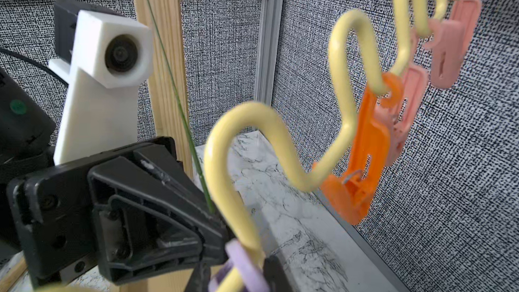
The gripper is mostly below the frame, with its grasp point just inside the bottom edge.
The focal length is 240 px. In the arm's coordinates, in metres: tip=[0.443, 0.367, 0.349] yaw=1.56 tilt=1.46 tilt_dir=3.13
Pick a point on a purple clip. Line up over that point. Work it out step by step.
Purple clip: at (252, 276)
Spot straight below the gripper: (234, 276)
Offset right in the image ≈ 0.004 m
Offset up in the image ≈ -0.014 m
Image right, in the arm's axes = (cos(yaw), sin(yaw)) = (cos(1.56), sin(1.56)) = (0.011, 1.000)
Image up, in the arm's axes = (-sin(yaw), cos(yaw)) = (-1.000, 0.011)
Move = offset right * image right + offset up * image up = 0.004 * (0.011, 1.000) + (-0.014) * (-1.000, 0.011) = (0.014, 0.004) m
New position = tip + move = (0.443, 0.367) + (0.014, 0.004) = (0.457, 0.371) m
Length of the move = sqrt(0.014^2 + 0.004^2) = 0.015 m
Lined up before the move (within 0.02 m)? 0.015 < 0.02, so yes
